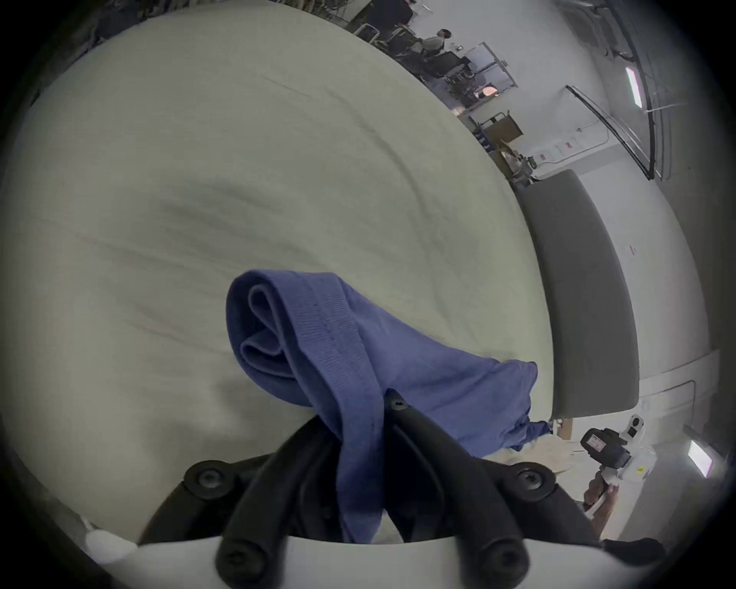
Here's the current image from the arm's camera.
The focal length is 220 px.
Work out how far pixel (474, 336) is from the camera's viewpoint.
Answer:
That's 12.0 inches.
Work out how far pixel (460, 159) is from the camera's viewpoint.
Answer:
That's 21.1 inches.
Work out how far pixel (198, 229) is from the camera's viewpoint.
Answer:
That's 4.7 inches.
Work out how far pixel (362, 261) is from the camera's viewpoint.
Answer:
That's 8.1 inches.
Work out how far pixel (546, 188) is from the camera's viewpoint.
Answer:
That's 40.6 inches.
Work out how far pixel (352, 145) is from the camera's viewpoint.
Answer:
That's 9.5 inches.
